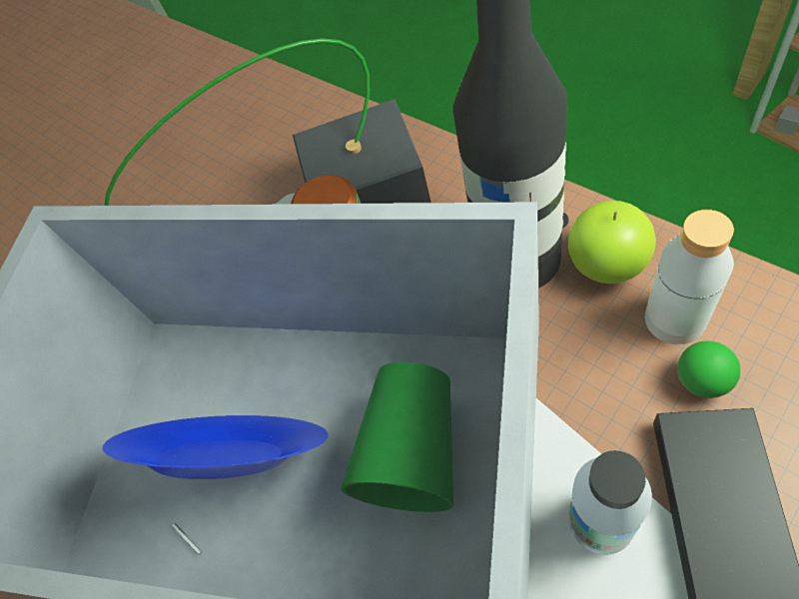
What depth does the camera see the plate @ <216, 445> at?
49.8 cm
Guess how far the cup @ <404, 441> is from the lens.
43.5 cm
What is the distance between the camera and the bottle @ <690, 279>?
44.0 cm
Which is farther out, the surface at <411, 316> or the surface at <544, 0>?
The surface at <544, 0>
